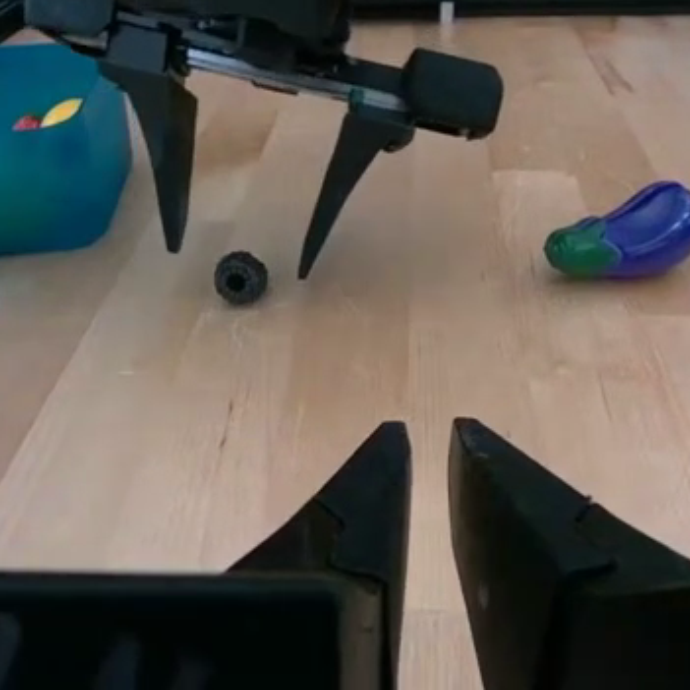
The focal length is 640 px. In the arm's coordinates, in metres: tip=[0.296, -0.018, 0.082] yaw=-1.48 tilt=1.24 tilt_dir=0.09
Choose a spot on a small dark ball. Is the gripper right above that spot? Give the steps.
Small dark ball: pixel (242, 276)
Where the gripper would land: (400, 680)
Error right in the picture ~ -0.062 m
Error up in the picture ~ 0.161 m
Picture right, in the arm's axes = (cos(yaw), sin(yaw)) = (cos(-1.48), sin(-1.48)) = (0.091, -0.996)
Picture up, in the arm's axes = (-sin(yaw), cos(yaw)) = (0.996, 0.091)
Move = error right * picture right + error up * picture up = -0.062 * (0.091, -0.996) + 0.161 * (0.996, 0.091) = (0.155, 0.076) m
Goal = tip + move = (0.296, -0.018) + (0.155, 0.076) = (0.451, 0.058) m
Distance to move = sqrt(0.155**2 + 0.076**2) = 0.173 m
Lined up (within 0.02 m)? 0.173 >= 0.02, so no
